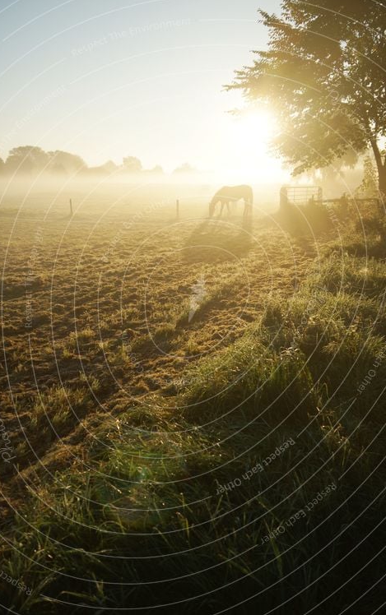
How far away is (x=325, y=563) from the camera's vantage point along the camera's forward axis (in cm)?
248

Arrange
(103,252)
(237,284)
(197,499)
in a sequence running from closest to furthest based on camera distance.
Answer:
(197,499)
(237,284)
(103,252)

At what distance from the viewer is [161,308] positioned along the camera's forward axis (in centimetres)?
896

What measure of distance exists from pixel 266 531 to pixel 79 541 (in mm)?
1609

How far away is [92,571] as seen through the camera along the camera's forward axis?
2485 millimetres

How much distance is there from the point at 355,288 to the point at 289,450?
5.80 meters

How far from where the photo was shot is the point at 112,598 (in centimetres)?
236

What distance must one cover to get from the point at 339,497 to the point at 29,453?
3.64 m

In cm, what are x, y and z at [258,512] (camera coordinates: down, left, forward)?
(187, -59, 291)

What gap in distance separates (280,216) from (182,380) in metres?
20.5

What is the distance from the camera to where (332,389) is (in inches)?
185

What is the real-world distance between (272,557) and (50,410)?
3705mm

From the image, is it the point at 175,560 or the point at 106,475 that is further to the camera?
the point at 106,475

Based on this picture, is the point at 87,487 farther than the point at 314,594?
Yes

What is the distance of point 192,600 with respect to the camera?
2.31 meters

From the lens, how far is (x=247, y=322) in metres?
7.60

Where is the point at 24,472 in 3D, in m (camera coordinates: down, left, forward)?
(1.95, 1.99, 3.84)

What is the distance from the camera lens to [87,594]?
240 centimetres

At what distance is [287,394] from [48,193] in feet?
194

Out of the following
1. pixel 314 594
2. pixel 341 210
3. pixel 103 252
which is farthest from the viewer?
pixel 341 210

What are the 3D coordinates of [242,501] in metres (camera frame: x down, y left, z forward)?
(1.84, -0.47, 3.04)

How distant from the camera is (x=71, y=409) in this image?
496cm
